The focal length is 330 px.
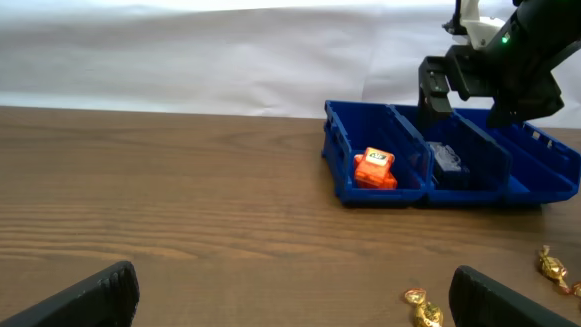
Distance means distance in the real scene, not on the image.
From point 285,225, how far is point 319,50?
1.111 feet

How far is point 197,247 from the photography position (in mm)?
327

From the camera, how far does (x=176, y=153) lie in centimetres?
48.1

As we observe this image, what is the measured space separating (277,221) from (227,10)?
0.363m

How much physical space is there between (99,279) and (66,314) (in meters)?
0.013

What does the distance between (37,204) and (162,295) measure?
0.205 metres

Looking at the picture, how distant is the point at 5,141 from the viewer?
47.0 cm

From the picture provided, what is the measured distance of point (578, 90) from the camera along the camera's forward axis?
656 millimetres

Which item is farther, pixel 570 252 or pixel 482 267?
pixel 570 252

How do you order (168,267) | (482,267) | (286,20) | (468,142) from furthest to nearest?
1. (286,20)
2. (468,142)
3. (482,267)
4. (168,267)

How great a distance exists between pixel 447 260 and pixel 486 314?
299mm

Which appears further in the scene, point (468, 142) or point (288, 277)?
point (468, 142)

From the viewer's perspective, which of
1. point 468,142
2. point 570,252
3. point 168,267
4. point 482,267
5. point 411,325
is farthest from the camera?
point 468,142

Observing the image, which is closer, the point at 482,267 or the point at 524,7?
the point at 524,7

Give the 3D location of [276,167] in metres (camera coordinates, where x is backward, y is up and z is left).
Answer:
(-0.470, -0.006, 0.020)

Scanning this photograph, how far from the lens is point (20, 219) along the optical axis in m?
0.339

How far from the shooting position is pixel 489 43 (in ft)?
1.086

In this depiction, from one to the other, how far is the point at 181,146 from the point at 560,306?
49.1 cm

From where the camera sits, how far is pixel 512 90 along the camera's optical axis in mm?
328

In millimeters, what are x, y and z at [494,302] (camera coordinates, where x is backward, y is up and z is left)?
(-73, -32, -46)

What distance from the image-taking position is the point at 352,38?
0.559m

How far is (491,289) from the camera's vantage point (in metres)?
0.077

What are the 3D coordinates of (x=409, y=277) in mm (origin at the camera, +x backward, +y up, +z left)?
(-316, -111, -116)
